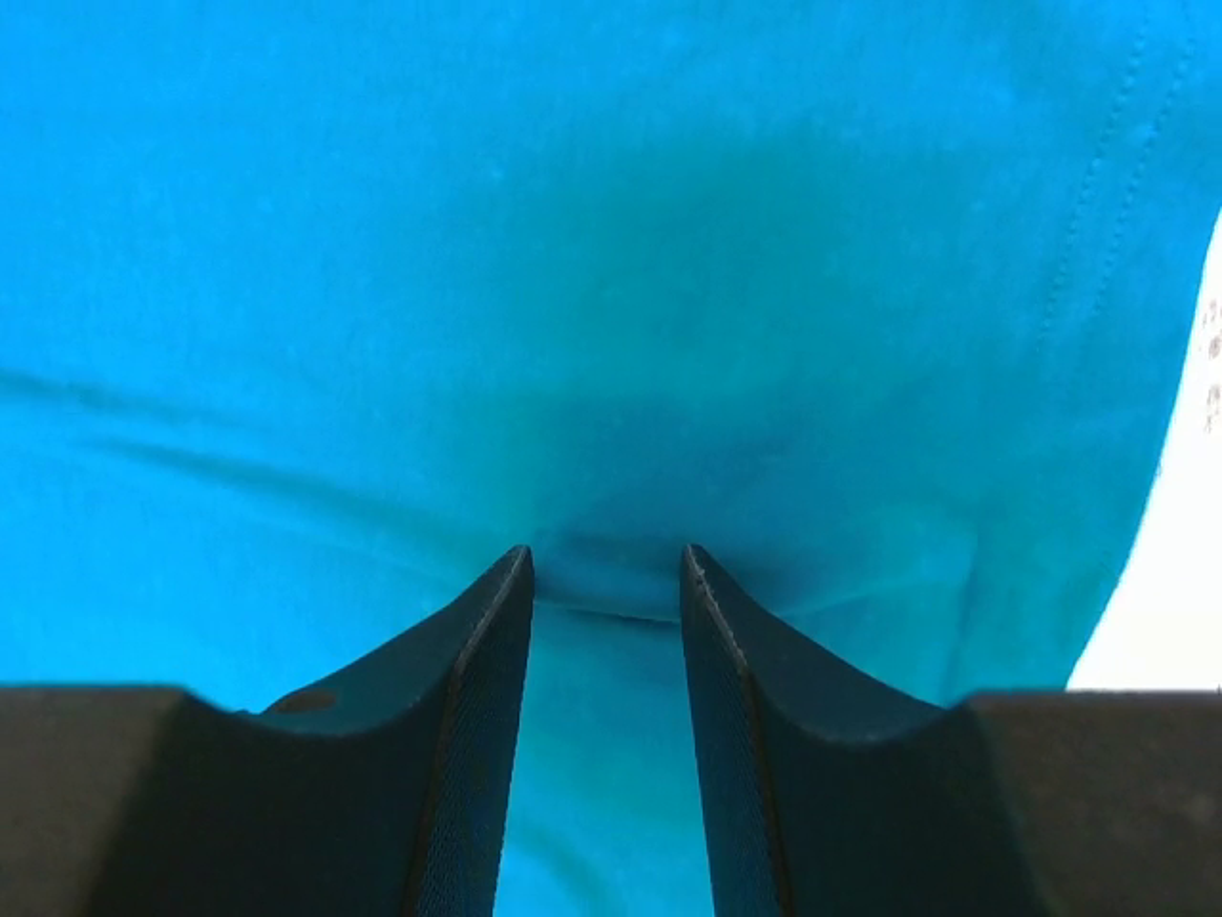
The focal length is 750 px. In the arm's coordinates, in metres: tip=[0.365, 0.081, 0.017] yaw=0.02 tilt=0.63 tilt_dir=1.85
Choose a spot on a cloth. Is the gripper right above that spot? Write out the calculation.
Cloth: pixel (388, 291)
Where the gripper would land: (611, 550)
Offset right in the image ≈ -0.045 m
Offset up in the image ≈ 0.052 m
Image right, in the arm's axes = (cos(yaw), sin(yaw)) = (cos(0.02), sin(0.02)) = (1.000, 0.020)
Image up, in the arm's axes = (-sin(yaw), cos(yaw)) = (-0.020, 1.000)
Move = offset right × image right + offset up × image up = -0.045 × (1.000, 0.020) + 0.052 × (-0.020, 1.000) = (-0.046, 0.051) m
Goal = tip + move = (0.365, 0.081) + (-0.046, 0.051) = (0.319, 0.132) m
Length of the move = √((-0.046)² + 0.051²) = 0.069 m
Lined up (within 0.02 m)? 0.069 ≥ 0.02, so no
